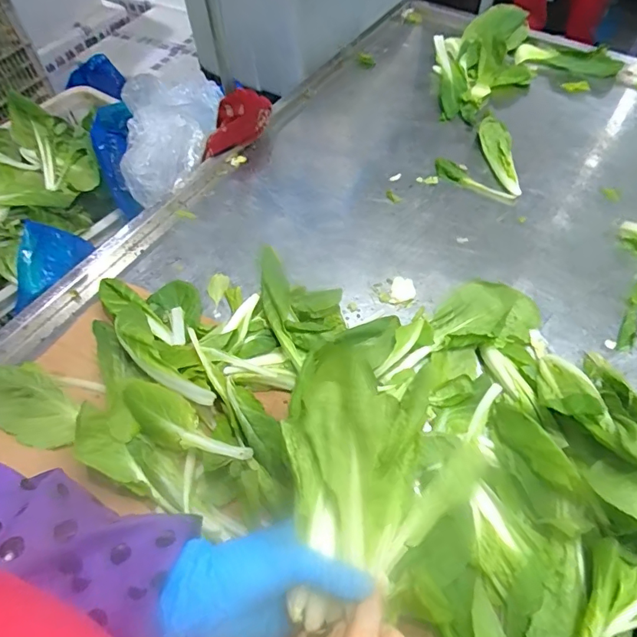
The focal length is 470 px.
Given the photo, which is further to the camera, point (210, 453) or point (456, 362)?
point (456, 362)

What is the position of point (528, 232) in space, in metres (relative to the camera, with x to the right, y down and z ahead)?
(0.288, -0.118, 0.641)

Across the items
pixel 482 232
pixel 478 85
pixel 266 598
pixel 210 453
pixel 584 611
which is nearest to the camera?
pixel 266 598

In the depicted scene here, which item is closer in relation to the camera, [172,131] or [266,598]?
[266,598]

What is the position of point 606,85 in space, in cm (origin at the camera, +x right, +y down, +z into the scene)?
(50.8, -41.2, 82.3)

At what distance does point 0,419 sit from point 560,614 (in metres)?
0.541

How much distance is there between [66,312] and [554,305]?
0.605 m

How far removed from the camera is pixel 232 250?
63.6 cm

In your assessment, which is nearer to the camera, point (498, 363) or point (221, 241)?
point (498, 363)

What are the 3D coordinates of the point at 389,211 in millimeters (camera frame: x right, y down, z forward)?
(101, -153, 665)

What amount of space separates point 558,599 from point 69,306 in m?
0.595

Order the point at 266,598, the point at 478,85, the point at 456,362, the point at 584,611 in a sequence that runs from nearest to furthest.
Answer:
the point at 266,598 < the point at 584,611 < the point at 456,362 < the point at 478,85

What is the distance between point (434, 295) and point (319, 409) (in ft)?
0.964

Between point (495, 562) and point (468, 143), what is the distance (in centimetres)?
59.6

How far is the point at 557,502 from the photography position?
1.349 feet

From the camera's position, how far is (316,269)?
611 mm

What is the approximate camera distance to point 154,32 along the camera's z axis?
4.954 ft

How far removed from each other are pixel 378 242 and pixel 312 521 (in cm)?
40.3

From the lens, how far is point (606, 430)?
402mm

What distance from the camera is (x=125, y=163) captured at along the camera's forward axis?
70.6 centimetres

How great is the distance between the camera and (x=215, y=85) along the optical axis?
2.757 feet

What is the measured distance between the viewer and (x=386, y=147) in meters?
0.757

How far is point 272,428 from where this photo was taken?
1.501 ft
